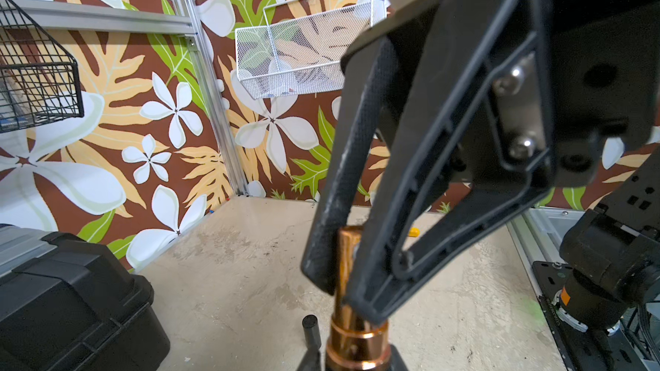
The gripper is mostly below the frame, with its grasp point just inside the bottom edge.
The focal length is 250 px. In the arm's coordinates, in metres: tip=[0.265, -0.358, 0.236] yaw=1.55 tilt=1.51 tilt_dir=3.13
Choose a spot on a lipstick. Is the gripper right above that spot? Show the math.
Lipstick: at (356, 350)
Going straight down, the gripper lands at: (353, 358)
Gap right in the picture ≈ 0.002 m
Gap up in the picture ≈ -0.015 m (measured parallel to the ground, though from here the point appears above the landing spot)
Picture right, in the arm's axes = (cos(yaw), sin(yaw)) = (cos(1.55), sin(1.55)) = (0.021, 1.000)
Picture up, in the arm's axes = (-sin(yaw), cos(yaw)) = (-1.000, 0.021)
Move = gap right · picture right + gap up · picture up = 0.002 · (0.021, 1.000) + (-0.015) · (-1.000, 0.021) = (0.015, 0.002) m
Target = tip + move = (0.265, -0.358) + (0.015, 0.002) = (0.280, -0.356) m
Distance to move = √(0.015² + 0.002²) = 0.015 m
Lined up (within 0.02 m)? 0.015 < 0.02, so yes
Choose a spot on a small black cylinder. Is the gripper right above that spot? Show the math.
Small black cylinder: at (312, 330)
Going straight down, the gripper lands at: (353, 358)
Gap right in the picture ≈ -0.065 m
Gap up in the picture ≈ 0.149 m
Picture right, in the arm's axes = (cos(yaw), sin(yaw)) = (cos(1.55), sin(1.55)) = (0.021, 1.000)
Picture up, in the arm's axes = (-sin(yaw), cos(yaw)) = (-1.000, 0.021)
Move = gap right · picture right + gap up · picture up = -0.065 · (0.021, 1.000) + 0.149 · (-1.000, 0.021) = (-0.150, -0.062) m
Target = tip + move = (0.265, -0.358) + (-0.150, -0.062) = (0.115, -0.420) m
Distance to move = √((-0.150)² + (-0.062)²) = 0.162 m
Lined up (within 0.02 m)? 0.162 ≥ 0.02, so no
